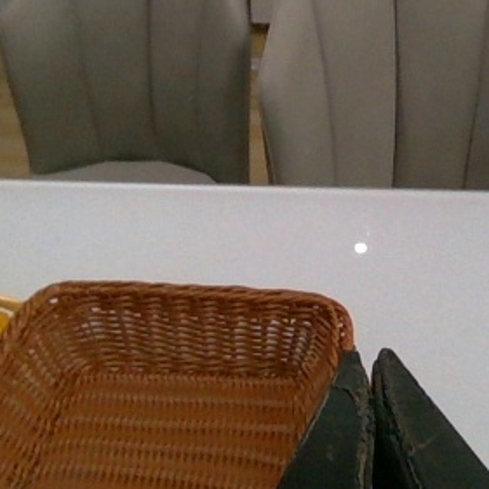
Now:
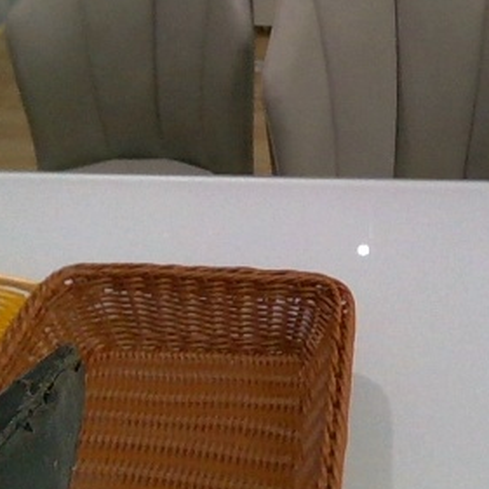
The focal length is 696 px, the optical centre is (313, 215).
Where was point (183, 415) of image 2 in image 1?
[172, 442]
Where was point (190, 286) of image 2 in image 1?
[181, 305]
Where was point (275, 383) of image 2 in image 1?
[269, 408]
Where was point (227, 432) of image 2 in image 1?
[218, 461]
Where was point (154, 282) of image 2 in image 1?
[143, 301]
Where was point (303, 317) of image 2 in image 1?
[299, 339]
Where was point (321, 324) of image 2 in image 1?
[317, 346]
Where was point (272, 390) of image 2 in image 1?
[265, 416]
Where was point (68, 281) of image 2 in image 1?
[54, 299]
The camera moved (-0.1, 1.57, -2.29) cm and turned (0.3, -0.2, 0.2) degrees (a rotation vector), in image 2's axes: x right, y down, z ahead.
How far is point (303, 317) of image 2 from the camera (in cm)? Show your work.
Same point in image 1: (299, 339)
Lens distortion: small
Corrected for the turn = (299, 339) rotated by (-0.3, 0.2, -0.2) degrees = (302, 343)
Shift in y = 343 - 317 = 26 px
Pixels from centre = 343 - 215 = 128 px
Depth = (focal length * move down - pixels from centre * move ahead) / shift = (696 * 1.57 - 128 * (-2.29)) / 26 = (1092.72 - (-293.12)) / 26 = 1385.84 / 26 = 53.3 cm
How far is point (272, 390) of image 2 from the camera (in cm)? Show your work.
Same point in image 1: (265, 416)
Lens distortion: small
Corrected for the turn = (265, 416) rotated by (-0.3, 0.2, -0.2) degrees = (268, 420)
Shift in y = 420 - 390 = 30 px
Pixels from centre = 420 - 215 = 205 px
Depth = (focal length * move down - pixels from centre * move ahead) / shift = (696 * 1.57 - 205 * (-2.29)) / 30 = (1092.72 - (-469.45)) / 30 = 1562.17 / 30 = 52.1 cm
